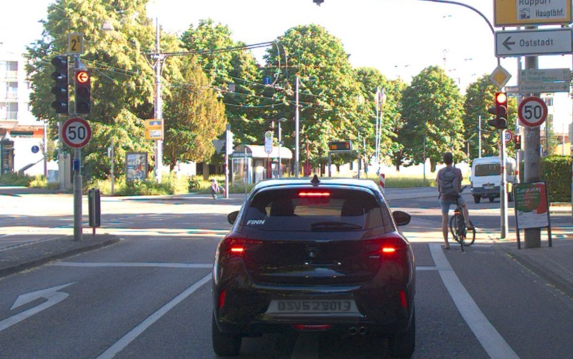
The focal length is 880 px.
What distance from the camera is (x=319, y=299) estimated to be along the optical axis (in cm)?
690

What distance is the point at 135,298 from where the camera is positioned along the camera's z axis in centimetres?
1075

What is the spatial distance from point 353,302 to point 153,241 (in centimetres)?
1274

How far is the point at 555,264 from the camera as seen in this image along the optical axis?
13.1 metres

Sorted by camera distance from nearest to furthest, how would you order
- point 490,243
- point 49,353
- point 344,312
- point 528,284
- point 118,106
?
1. point 344,312
2. point 49,353
3. point 528,284
4. point 490,243
5. point 118,106

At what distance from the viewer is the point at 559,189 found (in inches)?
1425

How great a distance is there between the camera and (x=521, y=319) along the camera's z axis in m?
9.12

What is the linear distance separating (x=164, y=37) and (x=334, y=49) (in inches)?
764

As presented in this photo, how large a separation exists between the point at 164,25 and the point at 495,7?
49887mm

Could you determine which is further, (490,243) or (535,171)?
(535,171)

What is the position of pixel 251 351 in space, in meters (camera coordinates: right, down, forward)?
(-0.30, 1.38, 7.53)

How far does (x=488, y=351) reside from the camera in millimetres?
7580

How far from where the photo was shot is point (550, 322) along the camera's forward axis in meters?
8.98

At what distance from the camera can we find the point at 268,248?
23.2 feet

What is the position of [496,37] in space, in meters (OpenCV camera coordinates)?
(4.17, -2.69, 17.36)

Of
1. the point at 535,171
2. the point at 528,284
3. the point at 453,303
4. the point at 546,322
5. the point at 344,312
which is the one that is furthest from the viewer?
the point at 535,171

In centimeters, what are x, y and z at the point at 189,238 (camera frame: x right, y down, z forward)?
(-215, 125, 1979)

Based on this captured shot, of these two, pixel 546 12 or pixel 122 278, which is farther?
pixel 546 12

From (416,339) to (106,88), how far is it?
180 ft

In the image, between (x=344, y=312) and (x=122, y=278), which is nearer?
(x=344, y=312)

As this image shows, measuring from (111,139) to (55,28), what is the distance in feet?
25.2

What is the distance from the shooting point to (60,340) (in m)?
8.09

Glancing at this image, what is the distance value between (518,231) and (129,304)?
14.5m
